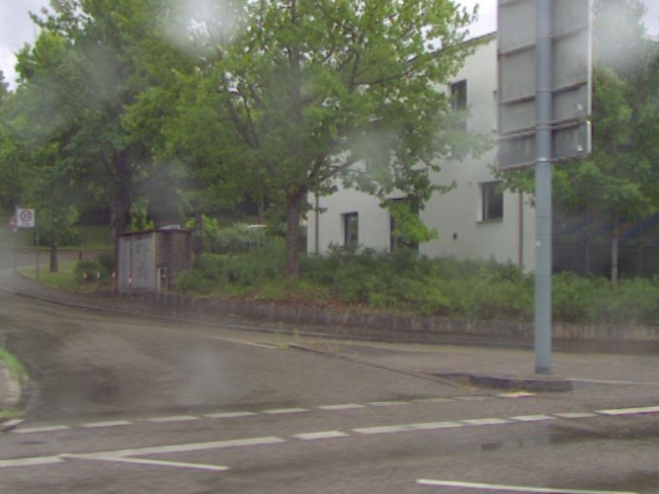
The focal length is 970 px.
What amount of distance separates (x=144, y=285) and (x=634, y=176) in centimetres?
1624

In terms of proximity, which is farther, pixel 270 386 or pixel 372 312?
pixel 372 312

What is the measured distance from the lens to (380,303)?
28754mm

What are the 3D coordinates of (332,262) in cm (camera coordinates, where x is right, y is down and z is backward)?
(3, 46, -3065)

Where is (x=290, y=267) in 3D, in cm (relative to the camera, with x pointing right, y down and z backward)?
(-132, 63, -3148)

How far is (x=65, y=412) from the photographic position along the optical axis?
32.7 feet

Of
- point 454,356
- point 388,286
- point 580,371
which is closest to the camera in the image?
point 580,371

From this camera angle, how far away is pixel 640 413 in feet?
35.6

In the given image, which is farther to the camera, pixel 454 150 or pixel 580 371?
pixel 454 150

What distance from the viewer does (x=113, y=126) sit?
36236 mm

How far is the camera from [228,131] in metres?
35.7

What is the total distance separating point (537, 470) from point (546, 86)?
826 centimetres

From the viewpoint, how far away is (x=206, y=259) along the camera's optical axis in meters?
39.9

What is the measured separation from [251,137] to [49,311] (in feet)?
71.4

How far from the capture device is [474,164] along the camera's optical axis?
35473 mm

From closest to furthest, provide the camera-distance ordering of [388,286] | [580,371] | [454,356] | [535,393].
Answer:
[535,393]
[580,371]
[454,356]
[388,286]

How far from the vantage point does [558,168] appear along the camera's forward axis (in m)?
27.1

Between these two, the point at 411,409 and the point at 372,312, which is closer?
the point at 411,409

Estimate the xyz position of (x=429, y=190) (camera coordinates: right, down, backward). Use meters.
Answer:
(3.69, -2.06, -37.42)

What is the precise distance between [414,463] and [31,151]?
33298 millimetres

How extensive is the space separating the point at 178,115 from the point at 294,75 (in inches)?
150

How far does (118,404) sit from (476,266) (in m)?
20.2

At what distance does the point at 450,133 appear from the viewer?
30586mm
